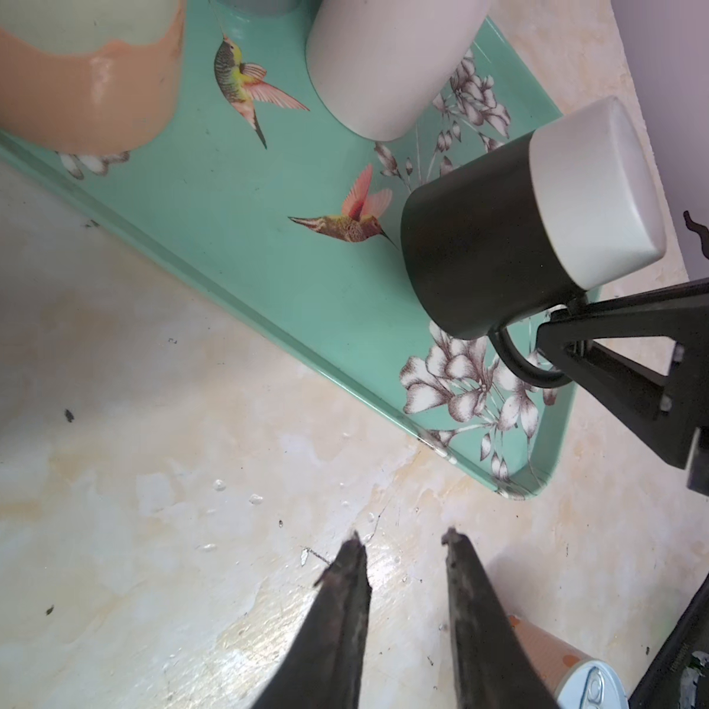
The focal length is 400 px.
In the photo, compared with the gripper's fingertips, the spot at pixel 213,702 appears lower.
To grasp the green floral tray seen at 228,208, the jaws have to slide left.
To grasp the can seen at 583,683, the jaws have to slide right.
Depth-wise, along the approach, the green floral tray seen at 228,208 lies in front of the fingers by 152 millimeters.
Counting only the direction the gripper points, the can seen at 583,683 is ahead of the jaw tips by 51 millimeters.
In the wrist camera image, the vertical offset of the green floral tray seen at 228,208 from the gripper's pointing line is 52 millimeters up.
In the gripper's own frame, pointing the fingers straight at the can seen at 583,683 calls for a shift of 99 millimeters right and 166 millimeters down.
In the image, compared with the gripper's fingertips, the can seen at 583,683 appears lower.
